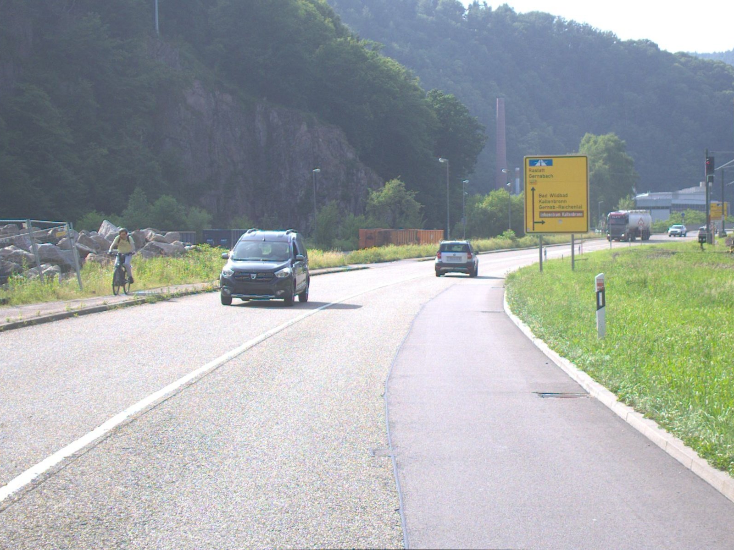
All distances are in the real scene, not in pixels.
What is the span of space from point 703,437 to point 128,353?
462 inches

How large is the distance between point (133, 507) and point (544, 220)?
5199 cm

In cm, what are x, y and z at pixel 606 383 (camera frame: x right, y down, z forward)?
(259, 117, 1700)

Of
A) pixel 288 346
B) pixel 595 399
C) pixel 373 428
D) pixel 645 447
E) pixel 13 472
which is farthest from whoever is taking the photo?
pixel 288 346

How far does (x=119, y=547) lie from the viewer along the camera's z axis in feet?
26.9

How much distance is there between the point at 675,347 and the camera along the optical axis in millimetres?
19569

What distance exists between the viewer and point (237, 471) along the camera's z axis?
427 inches

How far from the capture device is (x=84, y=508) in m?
9.30

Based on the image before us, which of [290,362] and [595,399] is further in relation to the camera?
[290,362]

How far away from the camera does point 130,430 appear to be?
43.0ft

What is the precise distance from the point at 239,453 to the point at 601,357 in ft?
27.3

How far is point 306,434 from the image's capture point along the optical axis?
12927 mm

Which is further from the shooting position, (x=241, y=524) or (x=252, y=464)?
(x=252, y=464)

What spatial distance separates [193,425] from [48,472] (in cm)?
302

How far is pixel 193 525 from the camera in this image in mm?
8879

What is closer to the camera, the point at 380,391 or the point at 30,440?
the point at 30,440

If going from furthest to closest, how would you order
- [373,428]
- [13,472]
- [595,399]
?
[595,399], [373,428], [13,472]

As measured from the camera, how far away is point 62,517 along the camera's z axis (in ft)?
29.4

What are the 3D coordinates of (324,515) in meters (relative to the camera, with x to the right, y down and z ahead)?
(-0.25, 1.39, 9.13)

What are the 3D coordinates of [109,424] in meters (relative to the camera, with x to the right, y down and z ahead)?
(-2.20, 1.27, 13.45)

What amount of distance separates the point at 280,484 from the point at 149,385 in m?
7.13

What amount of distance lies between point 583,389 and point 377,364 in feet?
13.3

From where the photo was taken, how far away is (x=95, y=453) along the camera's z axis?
37.9 feet
